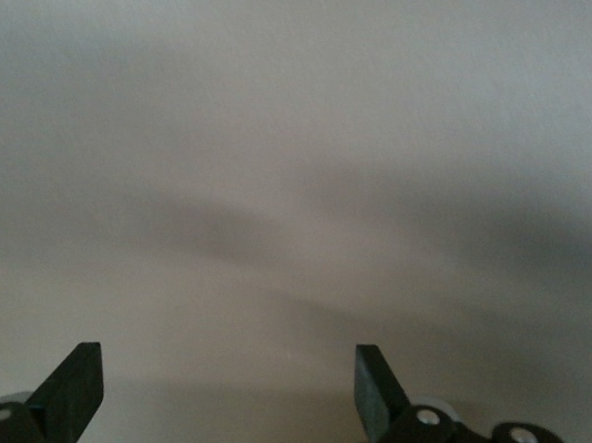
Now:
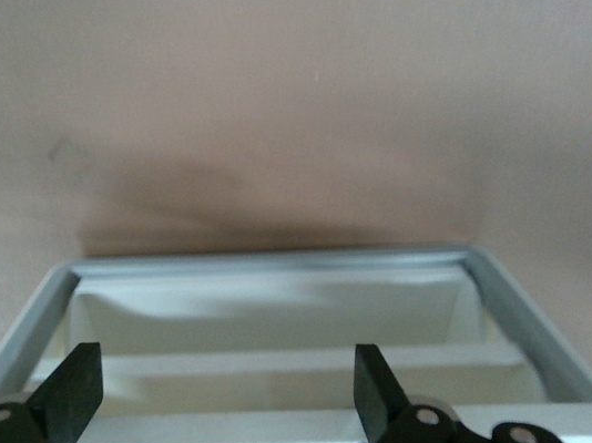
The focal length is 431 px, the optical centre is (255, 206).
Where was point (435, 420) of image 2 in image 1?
on the gripper
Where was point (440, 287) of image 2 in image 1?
out of view
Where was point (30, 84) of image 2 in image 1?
[171, 420]
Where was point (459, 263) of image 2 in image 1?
out of view
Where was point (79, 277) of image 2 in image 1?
out of view
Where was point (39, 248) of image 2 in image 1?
out of view
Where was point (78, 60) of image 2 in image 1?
[213, 409]
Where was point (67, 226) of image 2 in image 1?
out of view
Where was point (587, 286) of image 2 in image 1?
out of view
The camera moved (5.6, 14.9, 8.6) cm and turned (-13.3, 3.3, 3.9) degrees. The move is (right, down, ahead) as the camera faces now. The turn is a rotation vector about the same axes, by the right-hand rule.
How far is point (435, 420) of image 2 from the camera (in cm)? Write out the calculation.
Same point in image 1: it moves with the camera, so can't triangulate
Depth ≈ 10.3 cm
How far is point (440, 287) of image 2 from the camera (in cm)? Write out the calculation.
Same point in image 1: out of view, so can't triangulate
Depth ≈ 26.9 cm
